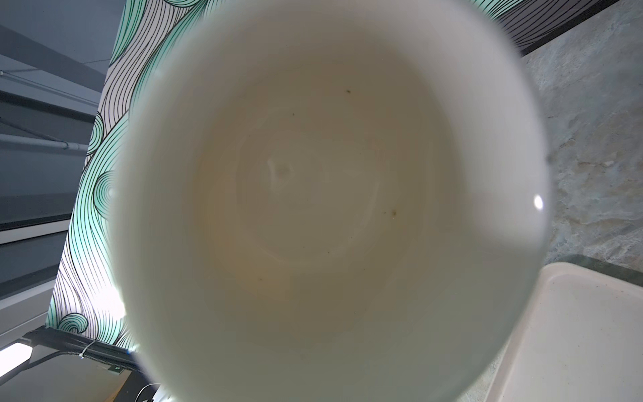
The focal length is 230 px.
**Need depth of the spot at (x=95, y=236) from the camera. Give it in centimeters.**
I'd estimate 65.3 cm.

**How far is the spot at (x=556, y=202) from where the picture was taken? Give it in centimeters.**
It's 29.1 cm away.

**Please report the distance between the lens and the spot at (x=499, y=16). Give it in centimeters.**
The depth is 42.3 cm.

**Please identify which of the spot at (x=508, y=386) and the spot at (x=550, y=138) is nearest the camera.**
The spot at (x=508, y=386) is closer to the camera.

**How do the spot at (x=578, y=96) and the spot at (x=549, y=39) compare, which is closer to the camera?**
I'd say the spot at (x=578, y=96).

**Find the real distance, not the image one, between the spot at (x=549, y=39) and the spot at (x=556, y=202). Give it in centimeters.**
roughly 31.5 cm

